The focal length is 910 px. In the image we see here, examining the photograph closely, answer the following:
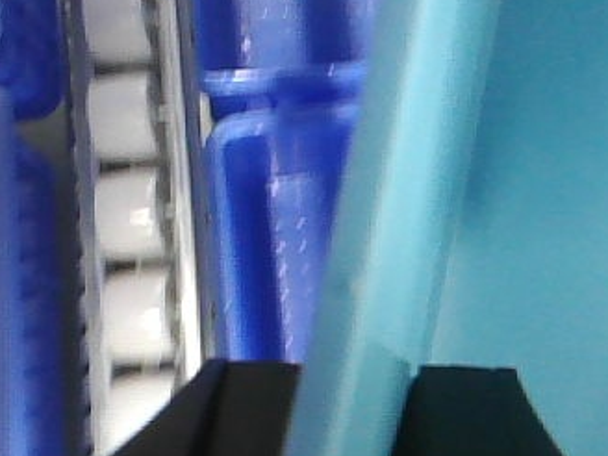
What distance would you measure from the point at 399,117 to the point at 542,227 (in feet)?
0.325

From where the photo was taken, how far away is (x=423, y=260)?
12.5 cm

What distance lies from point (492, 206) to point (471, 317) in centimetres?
2.4

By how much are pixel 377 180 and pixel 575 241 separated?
0.333ft

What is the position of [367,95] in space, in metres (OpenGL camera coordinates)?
(0.008, 0.016, -0.109)

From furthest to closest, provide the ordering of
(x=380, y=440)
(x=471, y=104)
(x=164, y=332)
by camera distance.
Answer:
(x=164, y=332), (x=471, y=104), (x=380, y=440)

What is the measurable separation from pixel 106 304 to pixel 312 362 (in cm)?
25.7

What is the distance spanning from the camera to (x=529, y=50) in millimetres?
201

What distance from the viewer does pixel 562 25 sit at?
20.0cm

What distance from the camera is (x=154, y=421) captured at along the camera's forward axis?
10.2cm

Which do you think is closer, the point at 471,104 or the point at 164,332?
the point at 471,104

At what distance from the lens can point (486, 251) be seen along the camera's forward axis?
194 millimetres

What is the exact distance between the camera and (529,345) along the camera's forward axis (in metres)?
0.191

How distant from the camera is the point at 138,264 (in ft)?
1.114

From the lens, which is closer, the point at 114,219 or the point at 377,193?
the point at 377,193

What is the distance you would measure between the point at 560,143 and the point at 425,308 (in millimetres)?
66

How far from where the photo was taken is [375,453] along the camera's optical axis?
0.321 feet

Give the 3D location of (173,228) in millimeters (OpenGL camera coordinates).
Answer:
(-48, 0, -343)

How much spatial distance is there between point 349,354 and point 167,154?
266 millimetres

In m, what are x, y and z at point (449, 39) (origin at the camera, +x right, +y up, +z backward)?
(0.018, 0.023, -0.111)

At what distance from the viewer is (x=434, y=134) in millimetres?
111

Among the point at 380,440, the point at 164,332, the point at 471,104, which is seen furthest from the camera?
the point at 164,332

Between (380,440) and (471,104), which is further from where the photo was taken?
(471,104)
